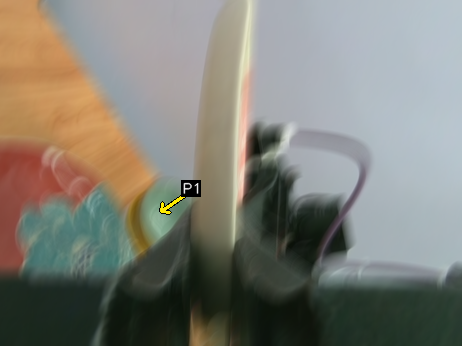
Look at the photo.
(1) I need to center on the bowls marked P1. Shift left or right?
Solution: left
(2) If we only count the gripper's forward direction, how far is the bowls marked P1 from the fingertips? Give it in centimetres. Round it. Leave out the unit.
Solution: 16
